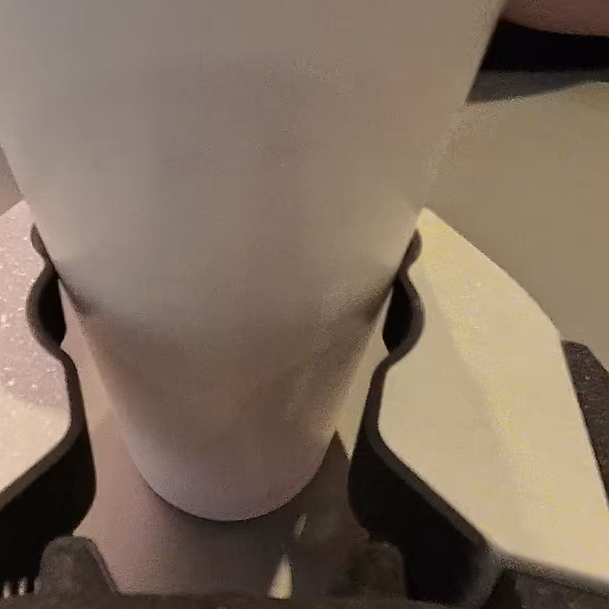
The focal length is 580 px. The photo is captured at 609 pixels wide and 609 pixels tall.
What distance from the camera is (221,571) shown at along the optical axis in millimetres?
184

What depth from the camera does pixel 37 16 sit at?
0.05m

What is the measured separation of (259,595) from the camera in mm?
182

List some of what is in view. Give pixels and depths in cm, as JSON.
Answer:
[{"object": "white bottle", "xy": [212, 11], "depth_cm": 4.5}]

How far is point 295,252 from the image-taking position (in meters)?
0.08

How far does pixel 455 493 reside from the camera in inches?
2.85

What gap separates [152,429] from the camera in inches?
5.06

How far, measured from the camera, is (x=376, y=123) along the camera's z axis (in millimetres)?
62

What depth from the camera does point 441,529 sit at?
0.07 meters
